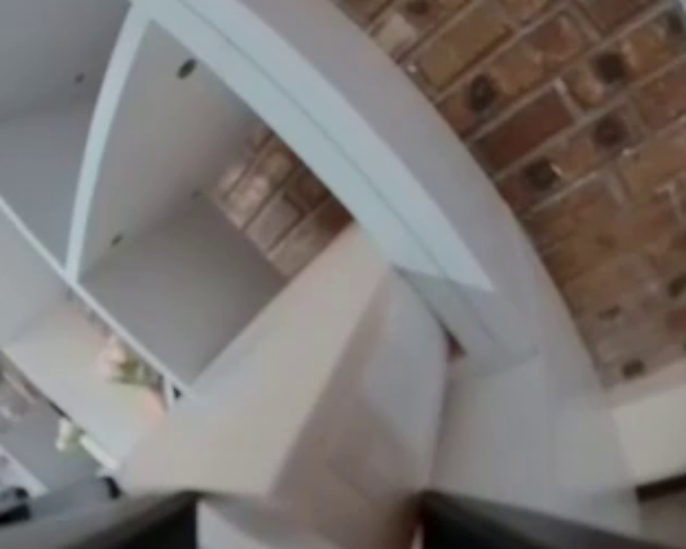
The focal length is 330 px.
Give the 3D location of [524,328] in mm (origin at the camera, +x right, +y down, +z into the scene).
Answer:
(86, 23, 148)

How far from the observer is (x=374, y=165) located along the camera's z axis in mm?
129

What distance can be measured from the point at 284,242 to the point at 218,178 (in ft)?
0.560

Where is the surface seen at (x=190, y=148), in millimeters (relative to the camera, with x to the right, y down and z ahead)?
(-132, -117, 274)

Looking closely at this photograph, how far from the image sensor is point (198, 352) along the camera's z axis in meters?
0.317

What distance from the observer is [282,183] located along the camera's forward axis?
50.7 cm

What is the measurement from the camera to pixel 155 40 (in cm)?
13.4

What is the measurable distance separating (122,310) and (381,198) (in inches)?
10.97

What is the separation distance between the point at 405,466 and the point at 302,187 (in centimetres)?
46.0

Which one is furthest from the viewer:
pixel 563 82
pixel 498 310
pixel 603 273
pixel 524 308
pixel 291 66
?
pixel 603 273

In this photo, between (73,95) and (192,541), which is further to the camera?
(73,95)

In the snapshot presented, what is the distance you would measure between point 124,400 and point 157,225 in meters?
0.720

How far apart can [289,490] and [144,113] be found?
0.217m

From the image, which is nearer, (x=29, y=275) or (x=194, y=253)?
(x=194, y=253)

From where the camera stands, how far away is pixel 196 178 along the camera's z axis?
13.91 inches

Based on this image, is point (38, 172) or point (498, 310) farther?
point (38, 172)

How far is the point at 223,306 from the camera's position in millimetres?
369

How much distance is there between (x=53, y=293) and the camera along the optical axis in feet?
2.412

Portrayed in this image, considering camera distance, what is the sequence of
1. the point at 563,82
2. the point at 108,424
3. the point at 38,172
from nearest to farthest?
1. the point at 38,172
2. the point at 563,82
3. the point at 108,424

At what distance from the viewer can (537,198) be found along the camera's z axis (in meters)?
0.396

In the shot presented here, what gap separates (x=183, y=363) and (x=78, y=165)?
0.906 ft

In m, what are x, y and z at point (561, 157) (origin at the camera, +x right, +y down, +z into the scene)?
(0.259, -0.146, 0.363)

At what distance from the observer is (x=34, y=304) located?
2.160 ft
